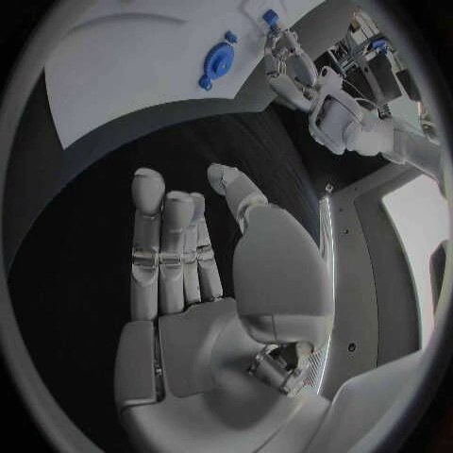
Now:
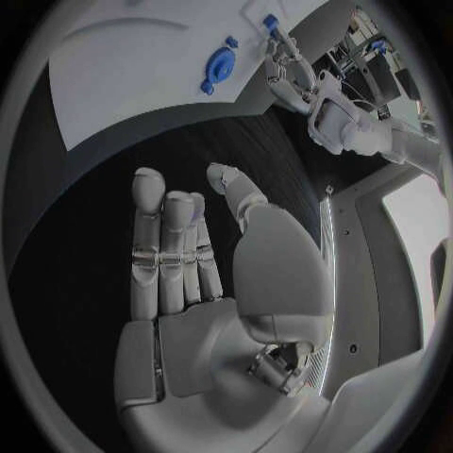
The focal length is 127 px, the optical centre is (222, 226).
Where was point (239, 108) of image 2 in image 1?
[238, 104]
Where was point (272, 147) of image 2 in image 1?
[272, 145]
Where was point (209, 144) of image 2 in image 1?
[209, 142]
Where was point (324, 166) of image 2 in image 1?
[324, 165]
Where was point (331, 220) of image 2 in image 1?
[331, 219]
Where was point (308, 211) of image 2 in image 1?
[307, 211]
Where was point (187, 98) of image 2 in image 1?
[185, 94]
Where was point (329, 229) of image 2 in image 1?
[329, 229]
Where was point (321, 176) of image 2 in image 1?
[321, 175]
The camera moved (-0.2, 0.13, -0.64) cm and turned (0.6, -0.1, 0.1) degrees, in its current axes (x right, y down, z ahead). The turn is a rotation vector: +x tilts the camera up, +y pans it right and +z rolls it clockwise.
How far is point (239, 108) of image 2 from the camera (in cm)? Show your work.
In image 1: (238, 104)
Lens distortion: too large to triangulate
Depth by eye ≈ 38.6 cm
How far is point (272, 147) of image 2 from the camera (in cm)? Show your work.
In image 1: (272, 145)
Lens distortion: too large to triangulate
Depth by eye ≈ 161.5 cm
